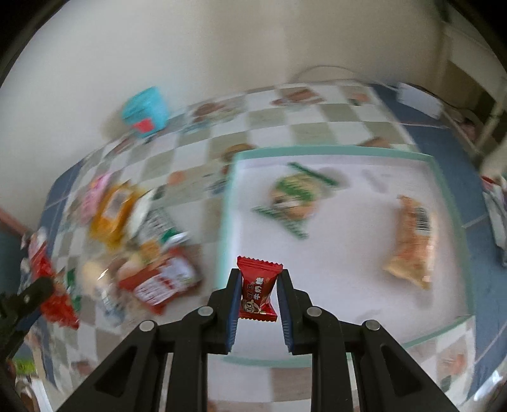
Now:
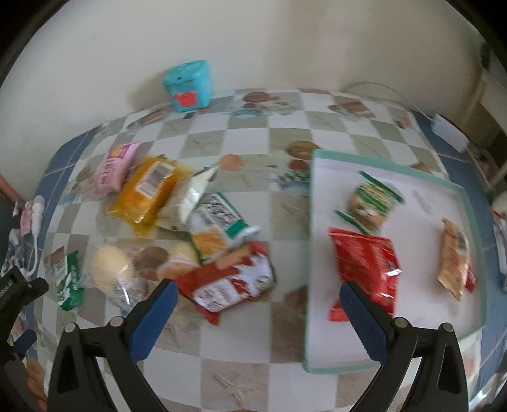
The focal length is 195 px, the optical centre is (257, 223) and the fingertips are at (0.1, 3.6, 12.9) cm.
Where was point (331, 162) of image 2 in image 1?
[257, 160]
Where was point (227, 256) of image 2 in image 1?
[158, 259]
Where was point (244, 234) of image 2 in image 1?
[171, 241]
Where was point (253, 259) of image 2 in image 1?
[172, 260]
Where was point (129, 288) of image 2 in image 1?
[106, 292]
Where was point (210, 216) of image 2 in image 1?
[151, 229]
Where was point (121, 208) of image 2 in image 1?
[95, 231]
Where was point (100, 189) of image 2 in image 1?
[84, 217]
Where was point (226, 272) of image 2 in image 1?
[153, 272]
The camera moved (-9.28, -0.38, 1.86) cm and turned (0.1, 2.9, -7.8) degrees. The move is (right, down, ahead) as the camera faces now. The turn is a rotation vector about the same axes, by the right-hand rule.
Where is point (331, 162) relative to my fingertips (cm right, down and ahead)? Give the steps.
In image 1: (257, 160)
Lens distortion: too large to triangulate
Depth ≈ 22.3 cm
Right of the camera ≈ 9.4 cm
Down from the camera ≈ -7.6 cm
Offset = (right, down, depth) - fingertips = (9.4, -7.6, 22.3) - (0.1, 3.6, 12.9) = (9.3, -11.2, 9.4) cm
Between the fingers? no
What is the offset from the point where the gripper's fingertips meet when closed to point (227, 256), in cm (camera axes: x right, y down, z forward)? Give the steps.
In image 1: (158, 259)
Lens distortion: too large to triangulate
Depth ≈ 15.8 cm
Right of the camera = (x - centre x) × depth / focal length = (227 - 257) × 15.8 / 195 = -2.4 cm
Down from the camera = (y - centre y) × depth / focal length = (256 - 223) × 15.8 / 195 = 2.7 cm
Offset = (right, down, depth) - fingertips = (-2.4, 2.7, 15.8) - (0.1, 3.6, 12.9) = (-2.5, -0.9, 2.9) cm
Between the fingers? no
